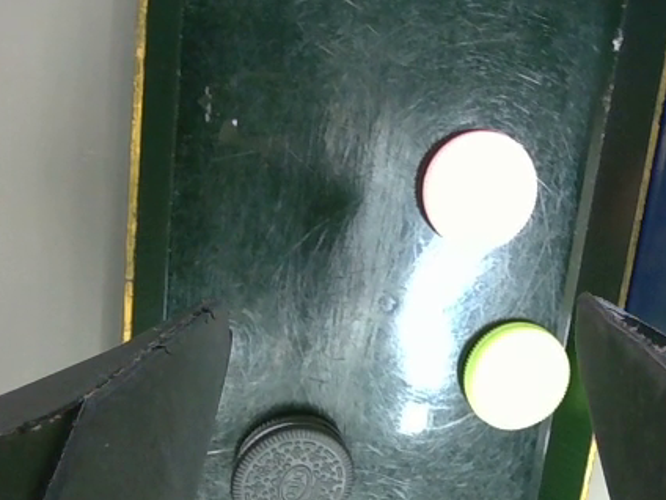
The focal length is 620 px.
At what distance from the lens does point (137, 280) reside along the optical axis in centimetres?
21.5

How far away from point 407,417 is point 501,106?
0.426 feet

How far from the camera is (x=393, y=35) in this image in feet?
0.711

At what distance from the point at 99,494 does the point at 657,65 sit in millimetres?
220

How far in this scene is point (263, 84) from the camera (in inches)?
8.49

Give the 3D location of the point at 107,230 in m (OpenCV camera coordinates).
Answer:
(-0.077, -0.007, 0.220)

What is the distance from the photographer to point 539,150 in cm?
23.3

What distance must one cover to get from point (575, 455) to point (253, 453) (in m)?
0.133

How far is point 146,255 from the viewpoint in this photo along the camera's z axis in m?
0.218

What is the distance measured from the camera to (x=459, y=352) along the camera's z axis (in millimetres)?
248

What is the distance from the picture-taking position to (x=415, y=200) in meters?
0.231

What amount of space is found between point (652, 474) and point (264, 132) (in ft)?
0.538

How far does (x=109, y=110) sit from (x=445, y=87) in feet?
0.385

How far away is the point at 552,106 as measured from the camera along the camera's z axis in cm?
22.9

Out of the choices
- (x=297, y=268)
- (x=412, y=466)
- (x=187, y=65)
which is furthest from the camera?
(x=412, y=466)

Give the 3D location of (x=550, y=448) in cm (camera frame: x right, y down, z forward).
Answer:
(9.6, 8.7, 26.3)

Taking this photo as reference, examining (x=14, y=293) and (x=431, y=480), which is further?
(x=431, y=480)

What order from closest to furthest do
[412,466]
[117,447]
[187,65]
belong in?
[117,447], [187,65], [412,466]

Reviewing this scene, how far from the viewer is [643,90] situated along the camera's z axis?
21.8 cm

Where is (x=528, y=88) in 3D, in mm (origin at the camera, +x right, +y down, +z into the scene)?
(75, -62, 226)

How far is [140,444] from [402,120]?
0.506 ft

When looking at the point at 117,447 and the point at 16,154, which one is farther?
the point at 16,154

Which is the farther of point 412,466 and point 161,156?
point 412,466
